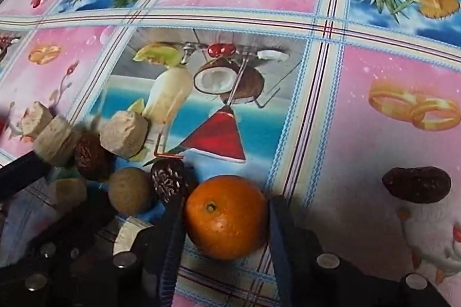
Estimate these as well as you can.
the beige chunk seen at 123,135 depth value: 147 millimetres.
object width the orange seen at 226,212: 29 millimetres.
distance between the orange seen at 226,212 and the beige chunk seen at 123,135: 75 millimetres.
